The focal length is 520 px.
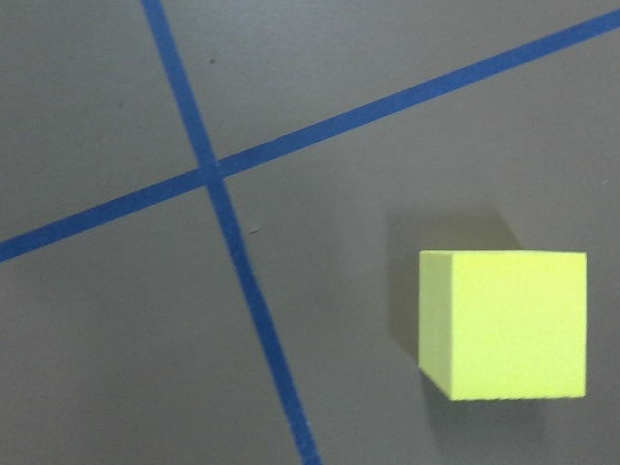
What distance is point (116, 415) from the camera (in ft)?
0.940

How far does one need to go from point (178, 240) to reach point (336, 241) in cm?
8.7

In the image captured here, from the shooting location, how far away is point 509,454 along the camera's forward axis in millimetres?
291

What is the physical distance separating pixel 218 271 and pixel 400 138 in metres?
0.126

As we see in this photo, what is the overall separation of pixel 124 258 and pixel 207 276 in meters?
0.046

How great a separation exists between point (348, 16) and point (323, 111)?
56mm

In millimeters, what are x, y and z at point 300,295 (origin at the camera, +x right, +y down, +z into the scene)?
(-5, 35, 291)

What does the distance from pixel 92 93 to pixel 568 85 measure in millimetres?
269

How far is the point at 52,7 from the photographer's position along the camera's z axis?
0.957 feet

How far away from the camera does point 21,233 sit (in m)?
0.288

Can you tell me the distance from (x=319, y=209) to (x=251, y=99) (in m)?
0.072

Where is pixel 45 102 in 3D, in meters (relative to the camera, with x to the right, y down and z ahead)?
(-0.145, -0.071, 0.290)

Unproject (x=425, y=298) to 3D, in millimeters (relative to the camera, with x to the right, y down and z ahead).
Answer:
(62, 35, 280)

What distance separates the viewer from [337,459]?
0.948 feet

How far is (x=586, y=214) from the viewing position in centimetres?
29.5

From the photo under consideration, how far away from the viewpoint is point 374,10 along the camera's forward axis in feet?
0.968

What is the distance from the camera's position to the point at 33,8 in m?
0.291

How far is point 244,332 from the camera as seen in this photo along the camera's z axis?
0.290 metres
